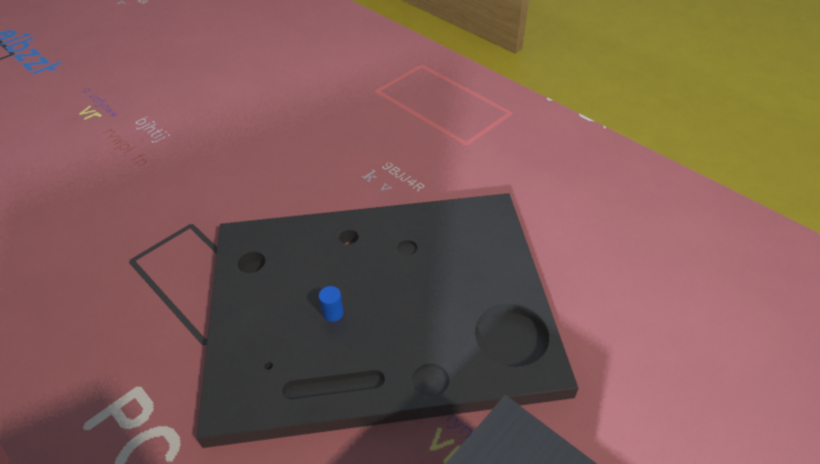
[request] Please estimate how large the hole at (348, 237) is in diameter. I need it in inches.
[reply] Approx. 0.5 inches
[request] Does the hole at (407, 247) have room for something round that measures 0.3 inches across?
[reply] Yes
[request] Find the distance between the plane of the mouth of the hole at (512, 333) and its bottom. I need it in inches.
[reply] Approx. 0.3 inches
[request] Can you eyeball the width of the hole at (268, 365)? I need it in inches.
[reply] Approx. 0.2 inches
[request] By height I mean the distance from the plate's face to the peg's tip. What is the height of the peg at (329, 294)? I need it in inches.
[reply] Approx. 0.7 inches
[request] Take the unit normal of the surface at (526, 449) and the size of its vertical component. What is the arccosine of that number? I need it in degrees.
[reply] Approx. 0°
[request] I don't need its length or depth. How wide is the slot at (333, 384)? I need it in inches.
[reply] Approx. 0.4 inches
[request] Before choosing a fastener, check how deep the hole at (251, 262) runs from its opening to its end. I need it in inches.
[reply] Approx. 0.4 inches
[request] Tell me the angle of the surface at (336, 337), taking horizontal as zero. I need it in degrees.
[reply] Approx. 0°
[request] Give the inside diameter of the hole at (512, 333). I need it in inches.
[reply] Approx. 1.6 inches
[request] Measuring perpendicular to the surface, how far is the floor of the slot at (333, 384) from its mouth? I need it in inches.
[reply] Approx. 0.2 inches
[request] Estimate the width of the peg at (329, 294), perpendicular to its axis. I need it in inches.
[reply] Approx. 0.5 inches
